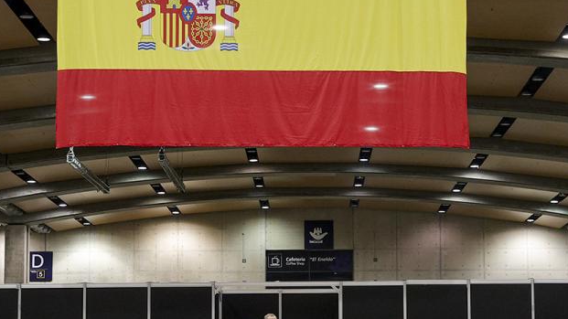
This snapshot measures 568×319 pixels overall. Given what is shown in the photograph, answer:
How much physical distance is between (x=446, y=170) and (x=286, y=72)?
22628 mm

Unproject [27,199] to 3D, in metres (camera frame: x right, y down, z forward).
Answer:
(-7.46, 1.18, 33.47)

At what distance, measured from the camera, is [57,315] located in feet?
62.4

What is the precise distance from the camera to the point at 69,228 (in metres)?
39.4

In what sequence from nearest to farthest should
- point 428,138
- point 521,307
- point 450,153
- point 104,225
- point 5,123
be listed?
1. point 428,138
2. point 521,307
3. point 5,123
4. point 450,153
5. point 104,225

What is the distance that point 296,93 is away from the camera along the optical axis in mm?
8772

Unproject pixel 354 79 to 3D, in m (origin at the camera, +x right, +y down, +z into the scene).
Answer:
(0.55, -0.62, 8.73)

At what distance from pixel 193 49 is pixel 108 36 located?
66 centimetres

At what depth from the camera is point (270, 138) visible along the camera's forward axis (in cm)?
875

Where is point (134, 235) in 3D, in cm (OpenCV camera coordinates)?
(-508, 259, 3892)

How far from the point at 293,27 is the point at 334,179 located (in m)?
25.2

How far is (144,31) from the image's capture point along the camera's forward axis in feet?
28.9

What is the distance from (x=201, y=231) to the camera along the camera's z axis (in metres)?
38.7

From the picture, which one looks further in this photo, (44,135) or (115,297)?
(44,135)

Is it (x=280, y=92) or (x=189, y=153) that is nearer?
(x=280, y=92)

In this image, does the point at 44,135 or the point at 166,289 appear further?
the point at 44,135

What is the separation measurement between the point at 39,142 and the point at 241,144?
19562 millimetres

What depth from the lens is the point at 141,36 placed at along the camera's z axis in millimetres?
8801

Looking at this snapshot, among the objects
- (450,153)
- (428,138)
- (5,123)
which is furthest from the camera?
(450,153)

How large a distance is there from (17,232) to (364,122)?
99.3 ft

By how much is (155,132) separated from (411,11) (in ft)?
7.20

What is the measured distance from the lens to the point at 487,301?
1866 centimetres

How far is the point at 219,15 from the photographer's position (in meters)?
8.82
